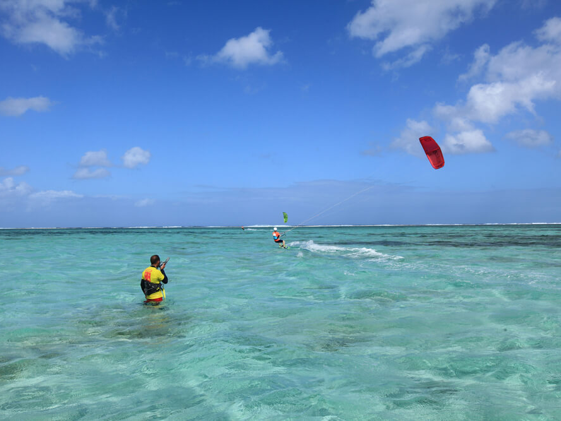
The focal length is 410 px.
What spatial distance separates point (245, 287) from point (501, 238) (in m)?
50.7

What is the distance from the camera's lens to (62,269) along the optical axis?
70.3ft

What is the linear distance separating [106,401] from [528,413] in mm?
5717

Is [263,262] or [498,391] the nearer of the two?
[498,391]

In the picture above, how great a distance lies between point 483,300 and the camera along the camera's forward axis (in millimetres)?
12635

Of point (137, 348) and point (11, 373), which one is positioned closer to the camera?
point (11, 373)

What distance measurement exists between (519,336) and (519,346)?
2.86ft

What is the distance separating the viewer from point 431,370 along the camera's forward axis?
22.6ft

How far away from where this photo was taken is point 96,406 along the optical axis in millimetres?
5633

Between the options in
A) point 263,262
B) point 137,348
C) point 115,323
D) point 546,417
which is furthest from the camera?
point 263,262

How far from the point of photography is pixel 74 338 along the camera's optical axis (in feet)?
29.4

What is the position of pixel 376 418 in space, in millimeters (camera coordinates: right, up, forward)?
(1249, -2717, 5310)

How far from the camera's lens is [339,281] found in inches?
668

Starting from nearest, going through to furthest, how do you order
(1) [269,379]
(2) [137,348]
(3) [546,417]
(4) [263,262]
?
1. (3) [546,417]
2. (1) [269,379]
3. (2) [137,348]
4. (4) [263,262]

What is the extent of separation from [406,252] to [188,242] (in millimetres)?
31700

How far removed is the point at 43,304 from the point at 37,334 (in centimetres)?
385

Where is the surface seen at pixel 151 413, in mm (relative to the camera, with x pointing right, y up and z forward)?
(-1705, -2694, 5398)

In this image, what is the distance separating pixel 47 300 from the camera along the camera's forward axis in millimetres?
13378

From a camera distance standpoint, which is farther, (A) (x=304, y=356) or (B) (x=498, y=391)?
(A) (x=304, y=356)

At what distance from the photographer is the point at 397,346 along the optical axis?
8.22 m

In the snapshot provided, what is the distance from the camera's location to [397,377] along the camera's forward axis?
21.7ft

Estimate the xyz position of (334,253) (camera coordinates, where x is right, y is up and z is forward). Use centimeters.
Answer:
(435, -346, 3268)

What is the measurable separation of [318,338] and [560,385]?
429 cm
